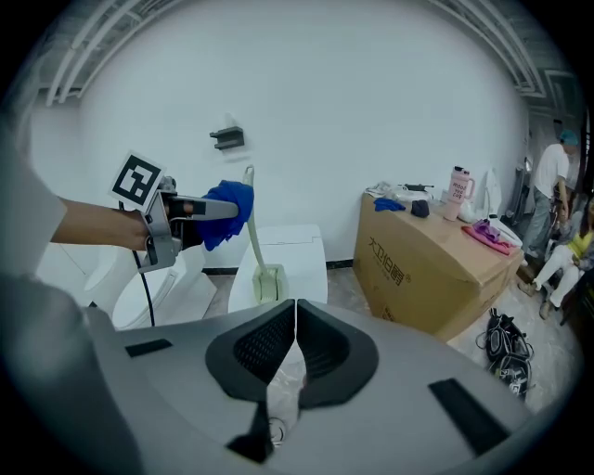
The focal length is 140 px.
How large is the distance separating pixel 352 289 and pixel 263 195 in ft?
2.907

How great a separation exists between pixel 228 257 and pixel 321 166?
3.067 ft

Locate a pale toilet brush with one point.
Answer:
(252, 225)

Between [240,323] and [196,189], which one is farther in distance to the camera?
[196,189]

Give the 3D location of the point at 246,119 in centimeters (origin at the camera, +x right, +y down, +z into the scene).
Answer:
(-27.5, -64.0, 59.4)

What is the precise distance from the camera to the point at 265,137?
65.5cm

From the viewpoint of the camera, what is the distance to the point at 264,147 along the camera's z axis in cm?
67.9

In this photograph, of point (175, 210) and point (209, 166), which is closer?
point (175, 210)

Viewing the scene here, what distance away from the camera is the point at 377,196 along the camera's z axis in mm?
723

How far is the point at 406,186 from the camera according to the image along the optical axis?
0.713 meters

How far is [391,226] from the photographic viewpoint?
570mm

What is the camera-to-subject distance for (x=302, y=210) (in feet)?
2.877

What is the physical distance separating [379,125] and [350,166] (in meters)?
0.308

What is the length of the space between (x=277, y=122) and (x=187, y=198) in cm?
72.2

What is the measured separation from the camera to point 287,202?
84.9 centimetres

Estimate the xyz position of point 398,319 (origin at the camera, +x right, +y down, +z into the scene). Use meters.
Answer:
(0.457, 0.369, 0.500)

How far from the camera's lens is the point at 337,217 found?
910 mm

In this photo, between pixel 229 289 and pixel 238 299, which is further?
pixel 229 289
